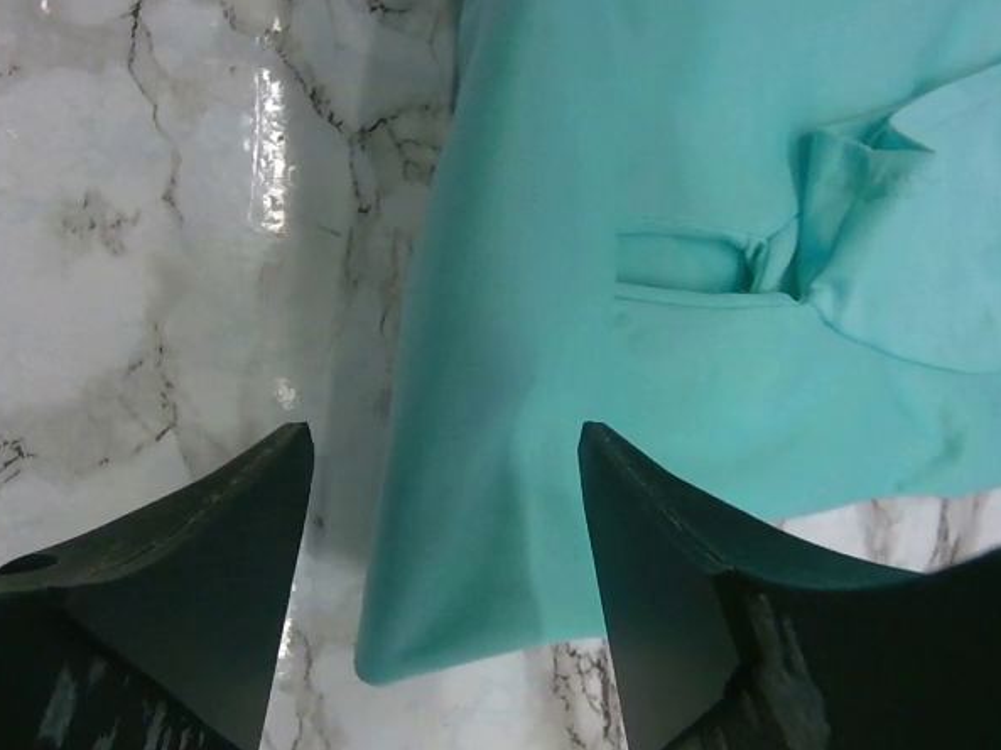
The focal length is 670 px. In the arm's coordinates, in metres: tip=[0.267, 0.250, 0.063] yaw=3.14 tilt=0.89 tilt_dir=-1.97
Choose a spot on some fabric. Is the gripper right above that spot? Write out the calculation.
Fabric: at (714, 239)
Going straight down, the gripper lands at: (433, 434)
Error right in the picture ≈ 0.117 m
Error up in the picture ≈ 0.051 m
Picture right, in the arm's axes = (cos(yaw), sin(yaw)) = (cos(3.14), sin(3.14)) = (-1.000, 0.002)
Picture up, in the arm's axes = (-sin(yaw), cos(yaw)) = (-0.002, -1.000)
Move = error right * picture right + error up * picture up = 0.117 * (-1.000, 0.002) + 0.051 * (-0.002, -1.000) = (-0.117, -0.051) m
Goal = tip + move = (0.267, 0.250) + (-0.117, -0.051) = (0.150, 0.199) m
Distance to move = sqrt((-0.117)^2 + (-0.051)^2) = 0.128 m
Lined up (within 0.02 m)? 0.128 >= 0.02, so no
